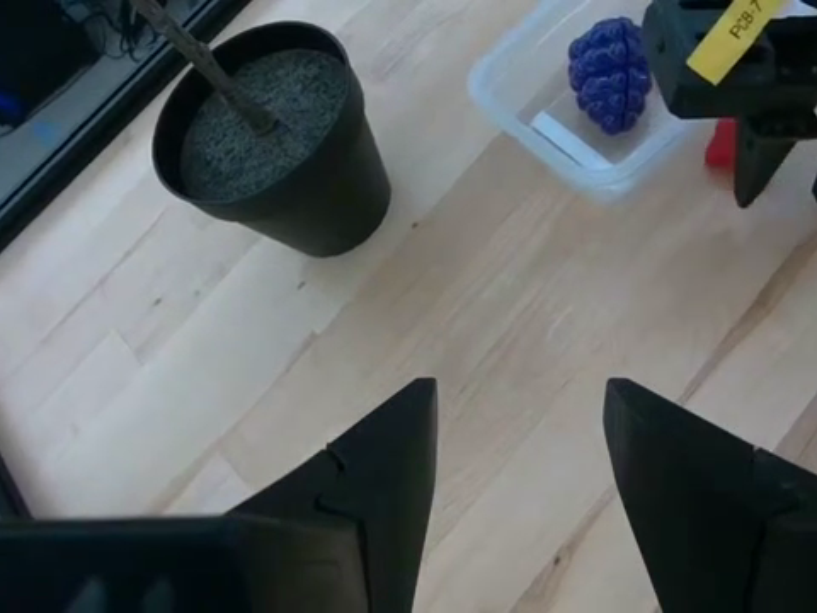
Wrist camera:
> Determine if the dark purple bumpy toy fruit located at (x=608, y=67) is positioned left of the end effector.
No
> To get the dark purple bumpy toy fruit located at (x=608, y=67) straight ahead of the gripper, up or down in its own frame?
Up
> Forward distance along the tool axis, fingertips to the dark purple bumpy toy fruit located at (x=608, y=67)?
About 237 millimeters
